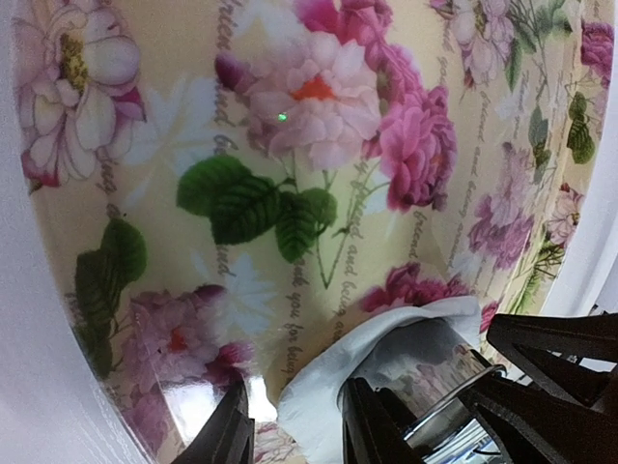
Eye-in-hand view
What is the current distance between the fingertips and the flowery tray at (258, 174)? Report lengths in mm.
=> 68
